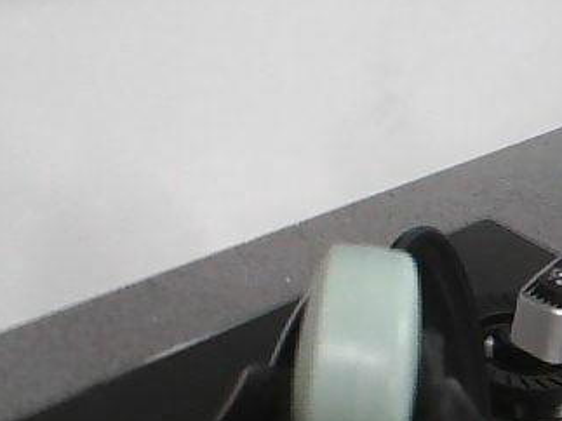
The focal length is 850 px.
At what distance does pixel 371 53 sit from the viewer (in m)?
0.748

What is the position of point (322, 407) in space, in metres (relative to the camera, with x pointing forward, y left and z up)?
(0.103, -0.005, -0.024)

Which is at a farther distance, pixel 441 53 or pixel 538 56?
pixel 538 56

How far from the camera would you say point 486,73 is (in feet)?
2.767

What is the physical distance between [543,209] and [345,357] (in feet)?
2.510

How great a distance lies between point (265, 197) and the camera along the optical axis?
74.5cm

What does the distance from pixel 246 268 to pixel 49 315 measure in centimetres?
16.6

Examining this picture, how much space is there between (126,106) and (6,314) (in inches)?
6.94

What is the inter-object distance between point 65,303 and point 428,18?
0.399 metres

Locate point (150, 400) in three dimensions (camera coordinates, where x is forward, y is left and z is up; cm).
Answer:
(59.4, 8.9, -13.1)

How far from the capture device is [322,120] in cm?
74.8

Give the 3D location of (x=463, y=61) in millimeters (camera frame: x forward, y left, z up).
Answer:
(819, -177, 144)

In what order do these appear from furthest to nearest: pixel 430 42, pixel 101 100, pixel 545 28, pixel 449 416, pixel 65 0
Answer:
1. pixel 545 28
2. pixel 430 42
3. pixel 101 100
4. pixel 65 0
5. pixel 449 416

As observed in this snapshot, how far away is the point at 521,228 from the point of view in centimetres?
79.2

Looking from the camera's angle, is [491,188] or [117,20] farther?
[491,188]

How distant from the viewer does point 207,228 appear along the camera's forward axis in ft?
2.372

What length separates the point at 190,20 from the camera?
2.085 ft

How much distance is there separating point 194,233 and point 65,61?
0.185 metres

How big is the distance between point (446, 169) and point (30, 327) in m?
0.442

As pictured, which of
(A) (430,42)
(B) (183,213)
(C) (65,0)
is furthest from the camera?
(A) (430,42)

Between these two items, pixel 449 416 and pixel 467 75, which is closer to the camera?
pixel 449 416

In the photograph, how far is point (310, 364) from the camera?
105 millimetres

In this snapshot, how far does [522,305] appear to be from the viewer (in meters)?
0.314
